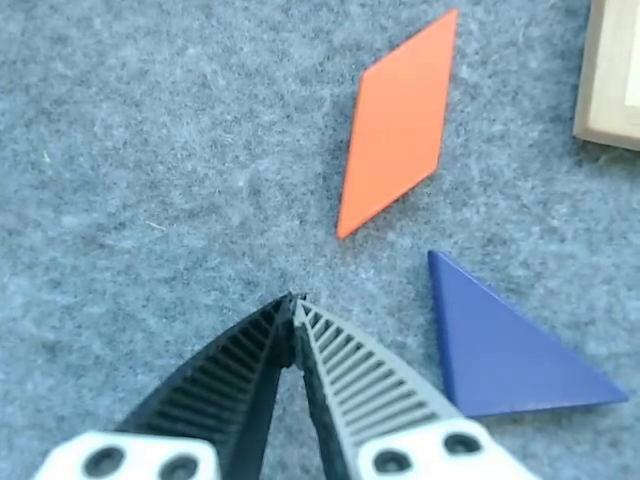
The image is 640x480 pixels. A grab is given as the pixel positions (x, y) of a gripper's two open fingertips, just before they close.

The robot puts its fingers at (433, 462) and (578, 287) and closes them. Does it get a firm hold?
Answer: Yes

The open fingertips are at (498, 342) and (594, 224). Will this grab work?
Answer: No

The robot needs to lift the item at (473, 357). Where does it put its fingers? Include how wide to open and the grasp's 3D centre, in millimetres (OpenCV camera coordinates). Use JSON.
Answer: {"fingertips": [[434, 437], [548, 286]], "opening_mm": 53, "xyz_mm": [48, 34, 127]}

